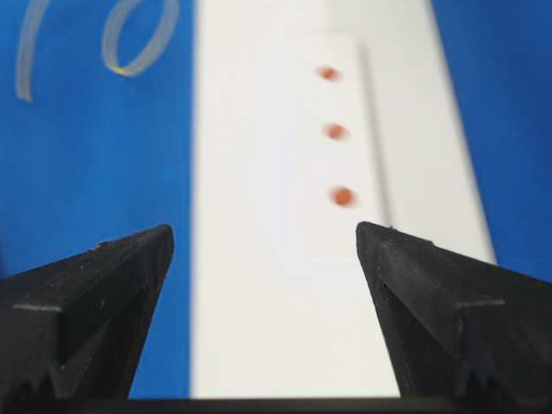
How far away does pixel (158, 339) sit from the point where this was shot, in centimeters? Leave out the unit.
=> 38
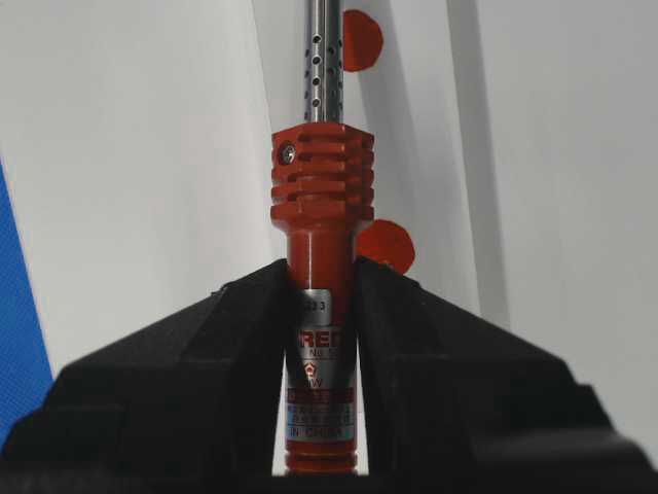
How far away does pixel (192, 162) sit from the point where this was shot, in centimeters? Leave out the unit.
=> 21
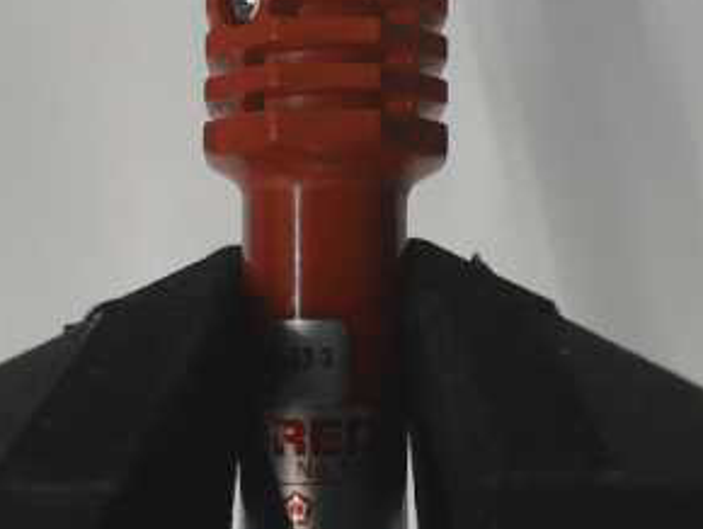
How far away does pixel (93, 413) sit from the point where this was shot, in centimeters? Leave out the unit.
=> 10
